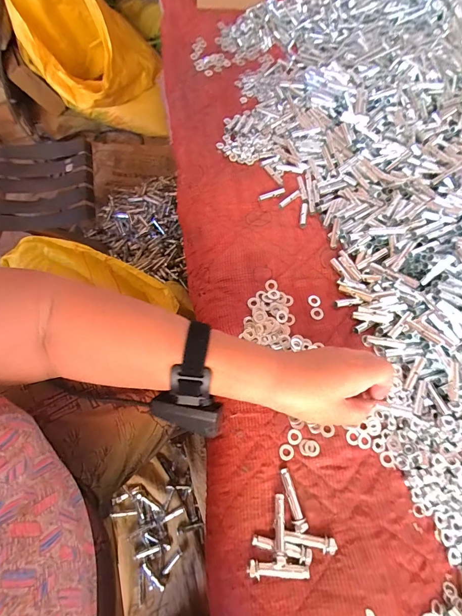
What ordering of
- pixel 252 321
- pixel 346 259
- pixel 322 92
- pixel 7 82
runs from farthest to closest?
pixel 7 82 > pixel 322 92 > pixel 346 259 > pixel 252 321

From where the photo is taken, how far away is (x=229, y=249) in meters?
0.448

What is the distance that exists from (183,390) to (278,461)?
144 millimetres

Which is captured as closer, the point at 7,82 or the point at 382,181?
the point at 382,181

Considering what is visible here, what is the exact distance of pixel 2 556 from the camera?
0.214m

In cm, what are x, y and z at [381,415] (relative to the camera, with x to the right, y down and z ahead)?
(16.9, 12.1, 36.0)

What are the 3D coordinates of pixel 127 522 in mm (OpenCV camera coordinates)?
(-204, 425, 628)

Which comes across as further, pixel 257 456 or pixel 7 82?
pixel 7 82

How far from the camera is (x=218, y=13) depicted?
26.80 inches

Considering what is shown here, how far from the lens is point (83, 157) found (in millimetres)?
786

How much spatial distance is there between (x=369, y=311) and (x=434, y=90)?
418 mm

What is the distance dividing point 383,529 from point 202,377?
23.5cm

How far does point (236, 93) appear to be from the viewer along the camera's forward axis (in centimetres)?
59.3

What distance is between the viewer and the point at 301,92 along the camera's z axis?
558mm

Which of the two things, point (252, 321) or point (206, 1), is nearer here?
point (252, 321)

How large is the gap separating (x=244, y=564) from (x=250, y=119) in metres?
0.618

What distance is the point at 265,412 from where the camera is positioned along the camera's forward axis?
1.185 ft

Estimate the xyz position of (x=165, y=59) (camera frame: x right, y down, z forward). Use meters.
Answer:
(-0.131, -0.493, 0.644)

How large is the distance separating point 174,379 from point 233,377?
0.170 ft

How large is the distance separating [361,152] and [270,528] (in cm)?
53.1

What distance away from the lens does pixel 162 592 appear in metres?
0.586

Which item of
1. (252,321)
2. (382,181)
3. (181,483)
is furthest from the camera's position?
(181,483)

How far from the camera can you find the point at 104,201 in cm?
92.3
